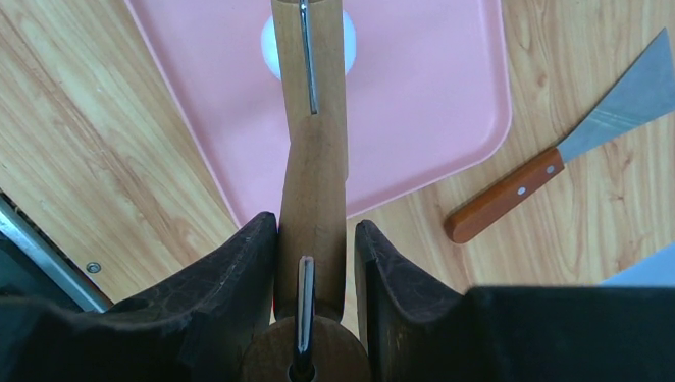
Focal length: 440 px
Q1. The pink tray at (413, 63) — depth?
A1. The z-distance from the camera to the pink tray at (413, 63) is 30.3 cm.

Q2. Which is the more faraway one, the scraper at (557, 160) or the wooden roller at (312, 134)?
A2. Of the scraper at (557, 160) and the wooden roller at (312, 134), the camera is farther from the scraper.

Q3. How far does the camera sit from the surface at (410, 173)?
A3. The camera sees the surface at (410, 173) at a depth of 34.4 cm.

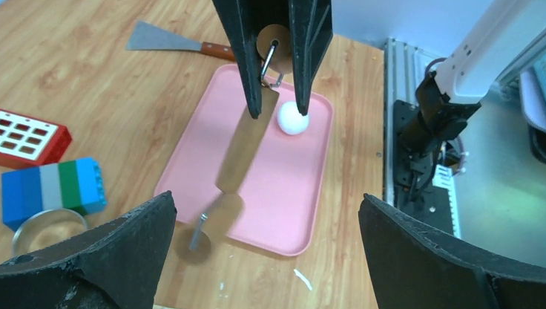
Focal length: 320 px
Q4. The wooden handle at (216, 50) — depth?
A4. The z-distance from the camera to the wooden handle at (216, 50) is 58.9 cm.

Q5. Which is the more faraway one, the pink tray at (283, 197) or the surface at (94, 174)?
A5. Of the pink tray at (283, 197) and the surface at (94, 174), the camera is farther from the pink tray at (283, 197).

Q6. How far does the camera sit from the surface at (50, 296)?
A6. The camera sees the surface at (50, 296) at a depth of 6.2 cm.

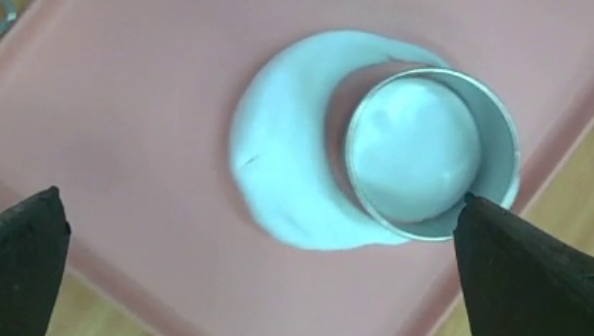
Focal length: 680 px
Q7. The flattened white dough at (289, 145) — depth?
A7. The z-distance from the camera to the flattened white dough at (289, 145) is 28.2 cm.

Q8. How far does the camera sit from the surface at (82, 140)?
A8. The camera sees the surface at (82, 140) at a depth of 28.5 cm.

